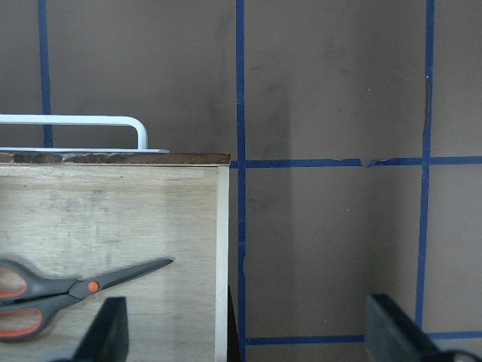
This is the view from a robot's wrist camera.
Which direction, left or right, aligns the end effector with the handle at (13, 321)?
Left

Along the approach direction, how far must the gripper still advance to reach the handle at (13, 321)?
22 cm

In the hand cam, gripper up or down to aim squarely at the handle at (13, 321)?
Down

